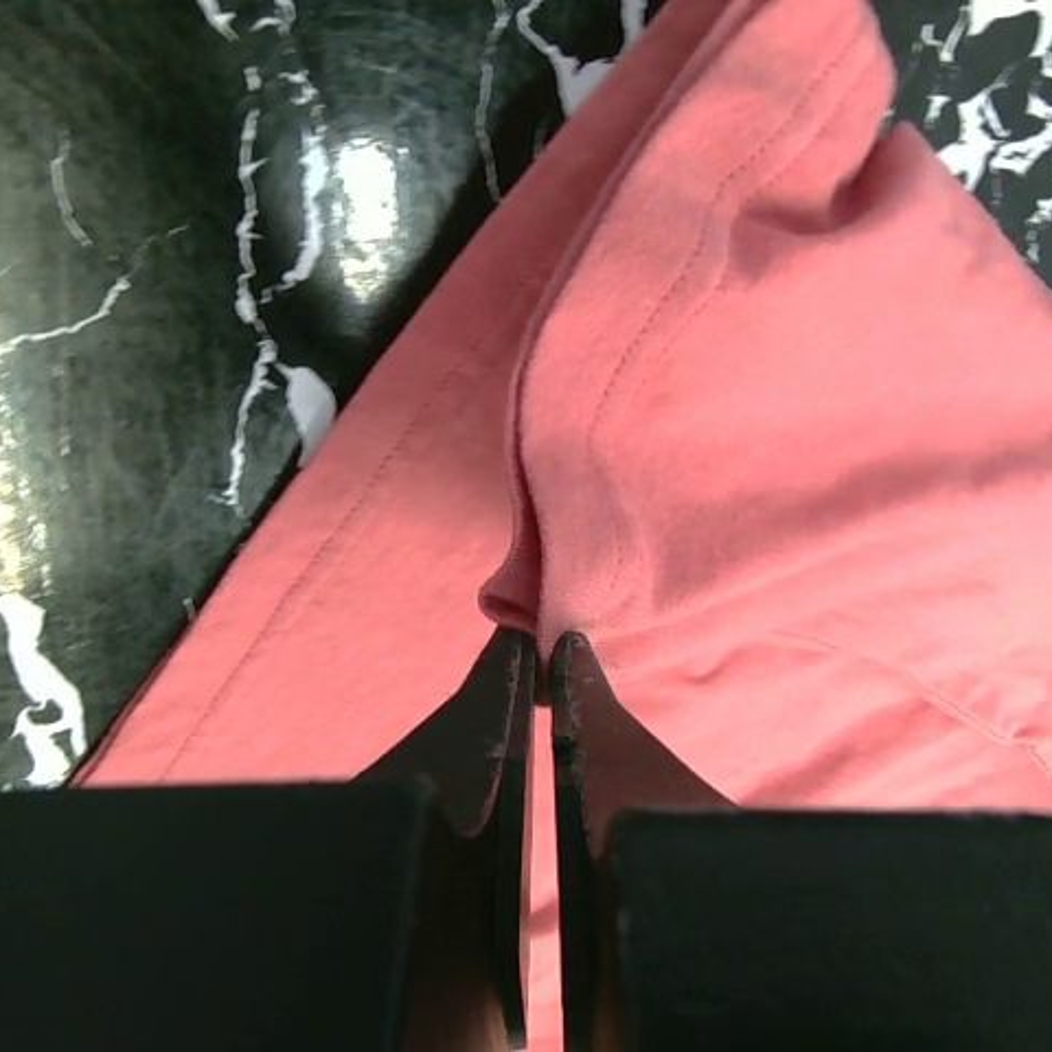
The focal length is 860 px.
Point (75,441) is 0.000 m above the tabletop.
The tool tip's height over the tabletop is 0.057 m.
